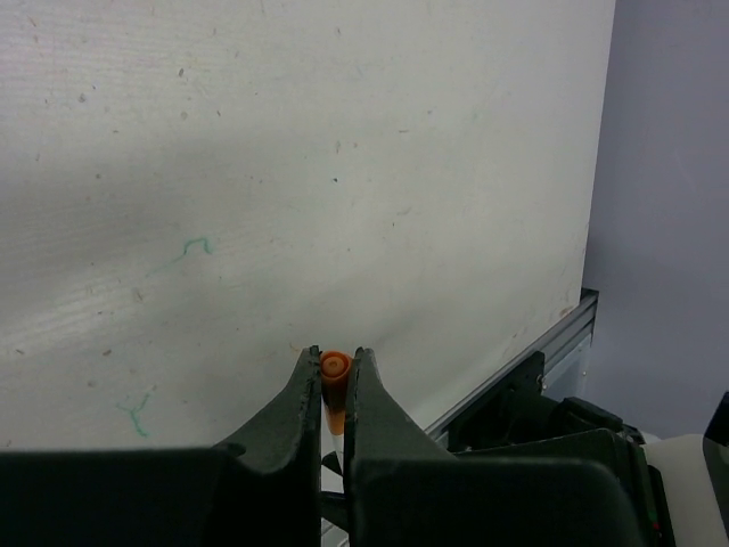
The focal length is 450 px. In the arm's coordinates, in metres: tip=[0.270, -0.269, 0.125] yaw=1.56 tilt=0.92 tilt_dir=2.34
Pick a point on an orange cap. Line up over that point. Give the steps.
Orange cap: at (335, 364)
Going straight down, the gripper lands at: (199, 282)
Error right in the picture ≈ -0.018 m, after correcting for the viewing angle (in raw pixels, the point is right of the landing spot)
Error up in the picture ≈ 0.007 m, after correcting for the viewing angle (in raw pixels, the point is below the landing spot)
Picture right, in the arm's axes = (cos(yaw), sin(yaw)) = (cos(1.56), sin(1.56)) = (0.011, 1.000)
Picture up, in the arm's axes = (-sin(yaw), cos(yaw)) = (-1.000, 0.011)
Move = error right × picture right + error up × picture up = -0.018 × (0.011, 1.000) + 0.007 × (-1.000, 0.011) = (-0.007, -0.018) m
New position = tip + move = (0.270, -0.269) + (-0.007, -0.018) = (0.263, -0.287) m
Distance to move = √((-0.007)² + (-0.018)²) = 0.019 m
Lined up before moving (within 0.02 m)? 0.019 < 0.02, so yes
